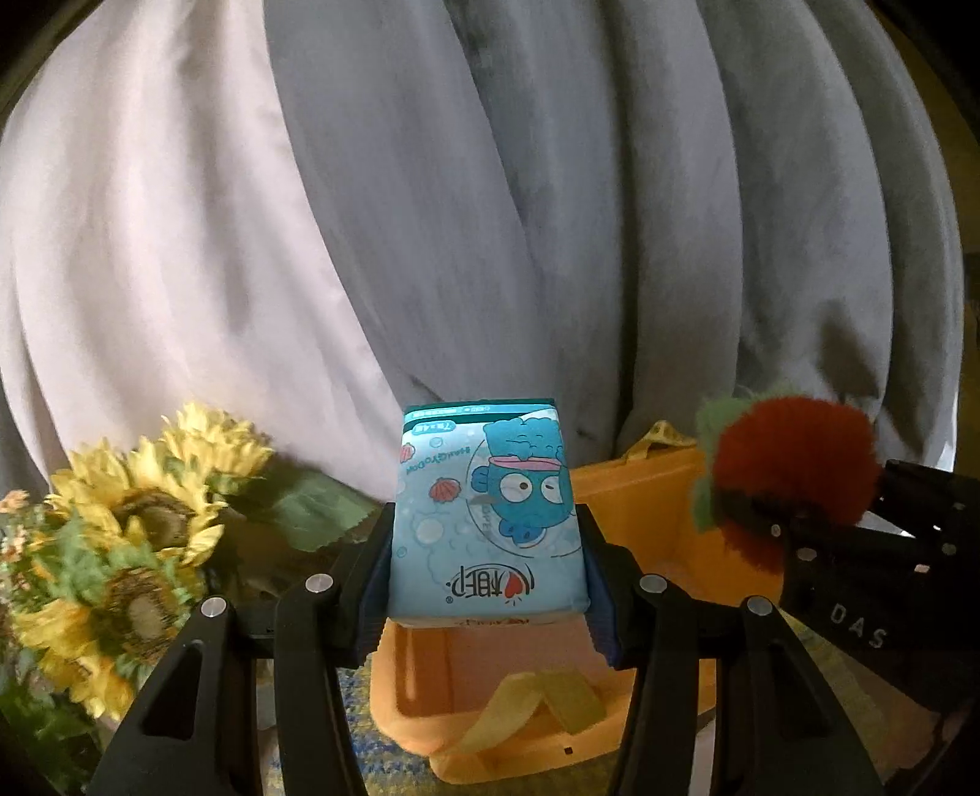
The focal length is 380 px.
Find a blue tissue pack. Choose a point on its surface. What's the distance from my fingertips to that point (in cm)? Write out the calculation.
Where the fingertips would meet: pixel (484, 514), depth ≈ 13.1 cm
Blue tissue pack: pixel (484, 545), depth ≈ 9.3 cm
Forward = object depth − fingertip depth = 9.3 − 13.1 = -3.8 cm
Right of the fingertips ≈ 0.0 cm
Down from the fingertips ≈ -0.1 cm
Total distance = √(forward² + right² + down²) = √((-3.8)² + 0.0² + (-0.1)²) = 3.8 cm
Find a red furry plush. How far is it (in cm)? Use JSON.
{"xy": [801, 452], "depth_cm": 9.6}
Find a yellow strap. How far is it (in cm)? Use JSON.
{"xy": [566, 692], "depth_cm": 12.3}
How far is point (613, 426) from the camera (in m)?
0.322
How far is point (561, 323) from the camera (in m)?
0.262
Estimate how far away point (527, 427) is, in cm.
11.6
